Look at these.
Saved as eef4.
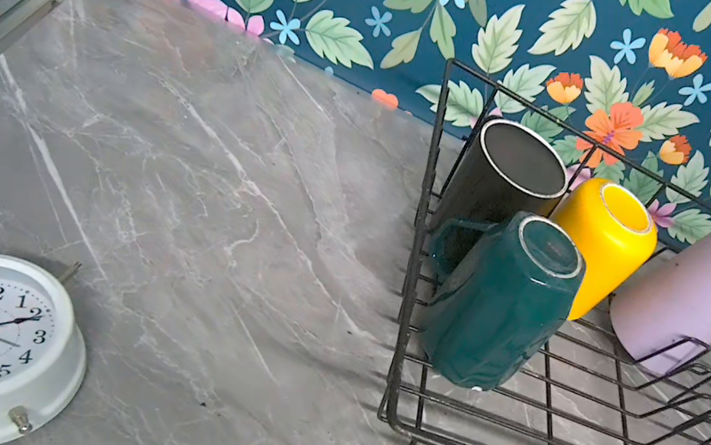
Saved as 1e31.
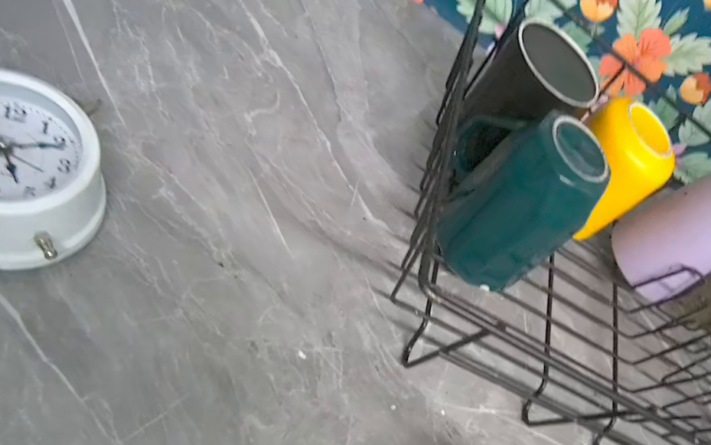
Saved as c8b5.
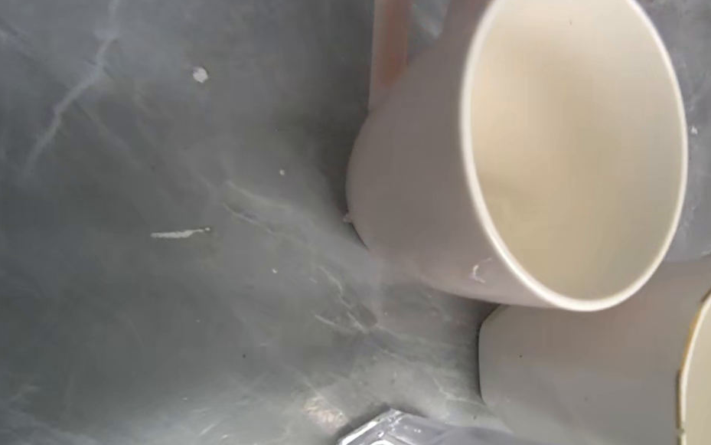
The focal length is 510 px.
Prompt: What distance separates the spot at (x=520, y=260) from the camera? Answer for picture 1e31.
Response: 351 mm

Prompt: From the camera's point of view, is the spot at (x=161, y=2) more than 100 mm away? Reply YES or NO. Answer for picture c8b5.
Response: YES

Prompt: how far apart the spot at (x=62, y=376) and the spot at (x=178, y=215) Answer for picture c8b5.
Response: 60 mm

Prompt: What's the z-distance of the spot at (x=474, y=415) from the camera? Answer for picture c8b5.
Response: 228 mm

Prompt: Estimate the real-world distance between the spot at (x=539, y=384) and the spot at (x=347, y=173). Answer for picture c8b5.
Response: 105 mm

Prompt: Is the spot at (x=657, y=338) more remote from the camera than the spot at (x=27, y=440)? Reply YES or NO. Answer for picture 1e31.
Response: YES

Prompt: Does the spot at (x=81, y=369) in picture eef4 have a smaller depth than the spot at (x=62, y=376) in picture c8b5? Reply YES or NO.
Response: NO

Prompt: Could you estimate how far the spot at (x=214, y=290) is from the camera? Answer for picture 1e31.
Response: 327 mm

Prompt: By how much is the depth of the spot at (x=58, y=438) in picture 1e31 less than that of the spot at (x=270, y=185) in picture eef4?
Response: 203 mm

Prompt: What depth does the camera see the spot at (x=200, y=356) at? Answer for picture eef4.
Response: 347 mm

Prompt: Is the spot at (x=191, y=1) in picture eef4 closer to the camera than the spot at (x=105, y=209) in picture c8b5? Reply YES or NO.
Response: NO

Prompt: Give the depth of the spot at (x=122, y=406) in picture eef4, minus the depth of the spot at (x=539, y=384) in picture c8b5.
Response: 136 mm

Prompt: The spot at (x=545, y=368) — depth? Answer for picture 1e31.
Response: 375 mm

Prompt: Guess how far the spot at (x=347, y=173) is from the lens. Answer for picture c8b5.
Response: 206 mm

